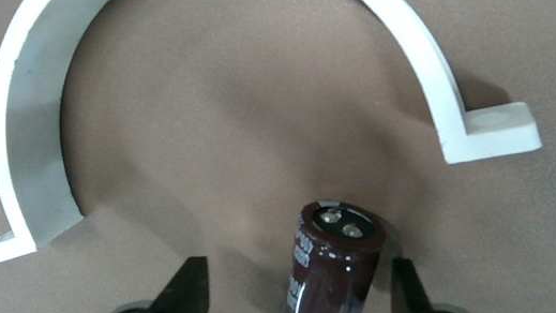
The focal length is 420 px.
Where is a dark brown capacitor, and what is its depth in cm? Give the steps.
Pixel: (327, 295)
Endpoints: (287, 288), (363, 306)
Size in the image = sqrt((363 - 287)^2 + (306 - 288)^2) = 78 px
Physical size ≈ 2.6 cm
Distance = focal length * physical size / size in the image = 420 * 2.6 / 78 = 14.0 cm
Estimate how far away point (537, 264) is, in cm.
14.5
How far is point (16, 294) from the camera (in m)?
0.191
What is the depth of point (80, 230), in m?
0.176
